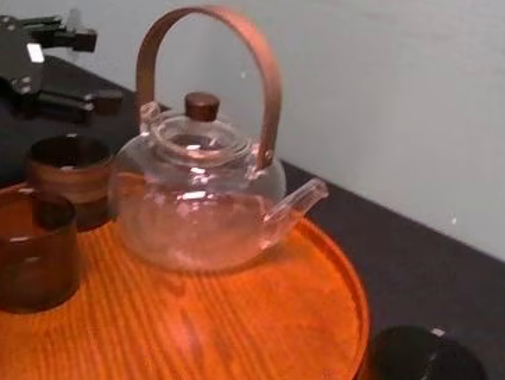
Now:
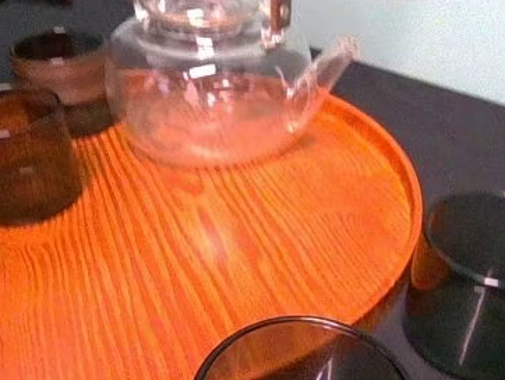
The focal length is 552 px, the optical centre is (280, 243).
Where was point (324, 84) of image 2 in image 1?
[295, 211]
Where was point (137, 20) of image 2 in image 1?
[141, 139]
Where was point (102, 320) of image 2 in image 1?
out of view
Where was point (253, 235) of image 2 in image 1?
[226, 338]
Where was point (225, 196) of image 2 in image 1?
[204, 299]
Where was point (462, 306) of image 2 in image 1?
out of view
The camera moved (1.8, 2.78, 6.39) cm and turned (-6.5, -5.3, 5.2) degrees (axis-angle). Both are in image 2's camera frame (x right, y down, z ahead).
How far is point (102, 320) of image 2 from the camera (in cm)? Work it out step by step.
Same point in image 1: out of view, so can't triangulate
Depth by eye ≈ 26.3 cm
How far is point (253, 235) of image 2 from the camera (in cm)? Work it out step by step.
Same point in image 1: (226, 338)
Lens distortion: small
Corrected for the turn = (226, 338) rotated by (6.5, 5.3, -5.2) degrees = (283, 276)
Shift in y = 276 - 235 = 41 px
Pixels from centre = 276 - 243 = 33 px
Depth = (focal length · move down - pixels from centre · move ahead) / shift = (552 · 2.78 - 33 · 6.39) / 41 = (1534.56 - 210.87) / 41 = 1323.69 / 41 = 32.3 cm
